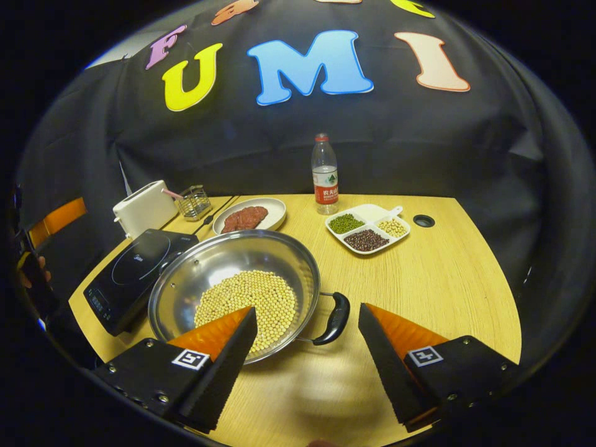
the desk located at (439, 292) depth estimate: 243 mm
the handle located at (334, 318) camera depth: 191 mm
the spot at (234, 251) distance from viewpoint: 364 mm
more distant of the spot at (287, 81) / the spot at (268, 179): the spot at (268, 179)
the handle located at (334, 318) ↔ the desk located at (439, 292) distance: 195 mm
